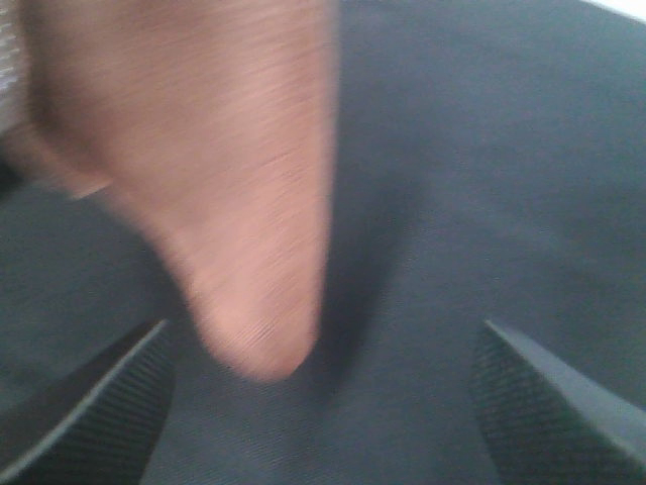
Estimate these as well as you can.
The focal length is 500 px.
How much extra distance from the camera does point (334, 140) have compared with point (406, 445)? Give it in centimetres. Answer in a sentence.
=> Along the optical axis, point (334, 140) is offset behind point (406, 445) by 12.4 cm.
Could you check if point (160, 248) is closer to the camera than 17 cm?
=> no
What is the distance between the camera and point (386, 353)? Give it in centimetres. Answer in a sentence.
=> The camera's distance to point (386, 353) comes out to 30.4 cm.
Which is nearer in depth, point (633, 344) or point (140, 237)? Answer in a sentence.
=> From the camera's viewpoint, the closer of point (633, 344) and point (140, 237) is point (140, 237).
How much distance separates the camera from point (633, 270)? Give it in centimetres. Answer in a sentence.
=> In camera coordinates, point (633, 270) has a depth of 39.6 cm.
